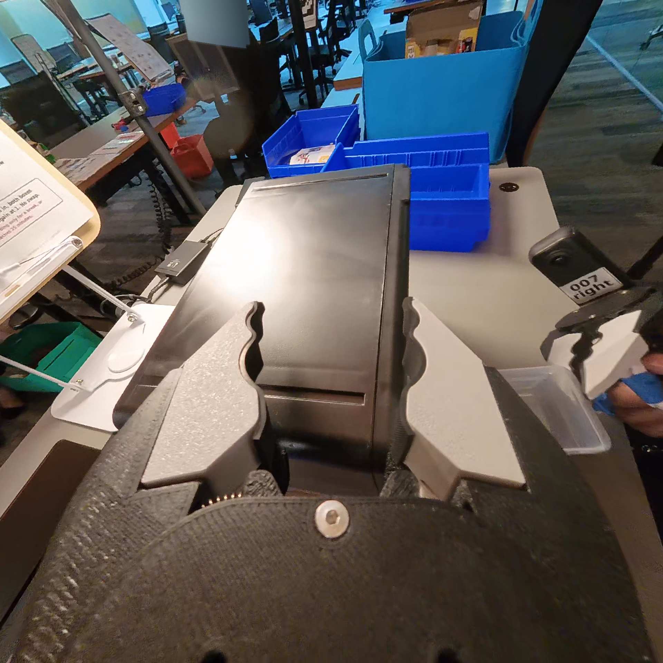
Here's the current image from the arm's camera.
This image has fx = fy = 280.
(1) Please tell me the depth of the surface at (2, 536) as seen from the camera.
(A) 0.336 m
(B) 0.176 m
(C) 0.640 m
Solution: A
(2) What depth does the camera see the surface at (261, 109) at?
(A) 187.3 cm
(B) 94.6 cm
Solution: A
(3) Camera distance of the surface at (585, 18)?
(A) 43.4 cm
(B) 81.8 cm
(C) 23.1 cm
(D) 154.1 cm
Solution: B
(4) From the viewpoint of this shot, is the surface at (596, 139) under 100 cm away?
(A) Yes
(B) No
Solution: B
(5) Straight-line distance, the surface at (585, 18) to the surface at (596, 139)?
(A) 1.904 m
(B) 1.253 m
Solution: A
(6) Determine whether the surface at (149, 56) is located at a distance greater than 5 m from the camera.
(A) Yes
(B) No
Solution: B
